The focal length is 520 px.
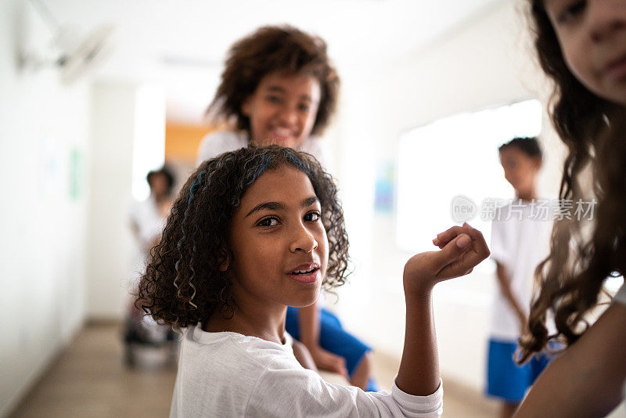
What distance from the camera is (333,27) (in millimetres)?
4586

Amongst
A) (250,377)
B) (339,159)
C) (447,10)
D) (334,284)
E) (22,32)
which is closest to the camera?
(250,377)

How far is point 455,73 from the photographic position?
4.11 metres

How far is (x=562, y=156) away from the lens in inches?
30.5

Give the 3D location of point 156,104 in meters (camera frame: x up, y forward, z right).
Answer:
(1.49, 7.44, -2.24)

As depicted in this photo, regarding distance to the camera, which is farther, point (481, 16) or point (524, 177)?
point (481, 16)

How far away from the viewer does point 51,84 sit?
4.20 m

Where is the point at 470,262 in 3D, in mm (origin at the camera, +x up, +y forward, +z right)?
(-67, 655, 198)

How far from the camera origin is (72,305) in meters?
5.67

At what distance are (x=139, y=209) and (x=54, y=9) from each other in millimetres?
1849

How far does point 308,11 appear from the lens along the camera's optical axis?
429 centimetres

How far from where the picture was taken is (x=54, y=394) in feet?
12.7

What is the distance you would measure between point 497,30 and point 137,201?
11.7ft

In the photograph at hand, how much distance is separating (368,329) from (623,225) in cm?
501

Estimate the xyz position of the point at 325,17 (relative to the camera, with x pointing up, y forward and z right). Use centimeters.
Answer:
(162, 440, 11)

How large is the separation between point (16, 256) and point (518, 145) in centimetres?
318

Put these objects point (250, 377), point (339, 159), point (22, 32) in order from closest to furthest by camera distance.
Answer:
point (250, 377) < point (22, 32) < point (339, 159)

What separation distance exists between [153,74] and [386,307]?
396cm

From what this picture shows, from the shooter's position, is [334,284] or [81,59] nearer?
[334,284]

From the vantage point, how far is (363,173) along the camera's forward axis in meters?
6.02

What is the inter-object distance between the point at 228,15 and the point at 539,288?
13.5 ft

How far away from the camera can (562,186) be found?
72cm

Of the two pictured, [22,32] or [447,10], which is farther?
[447,10]
